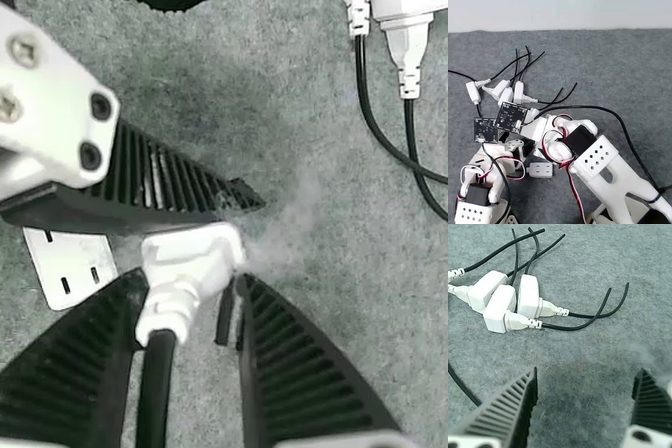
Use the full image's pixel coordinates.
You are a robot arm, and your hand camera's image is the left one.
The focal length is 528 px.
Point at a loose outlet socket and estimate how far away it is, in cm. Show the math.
Location: (71, 265)
Endpoints: (36, 271), (109, 247)
Apparent size = √((109 − 36)² + (271 − 247)²) = 77 px
Actual size ≈ 3.2 cm
Depth = focal length × actual size ÷ apparent size = 528 × 3.2 ÷ 77 = 21.9 cm
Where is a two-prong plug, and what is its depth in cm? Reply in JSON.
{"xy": [188, 255], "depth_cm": 13.1}
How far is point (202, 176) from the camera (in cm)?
15.9
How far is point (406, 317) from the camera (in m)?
0.279
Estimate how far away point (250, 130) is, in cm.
25.9
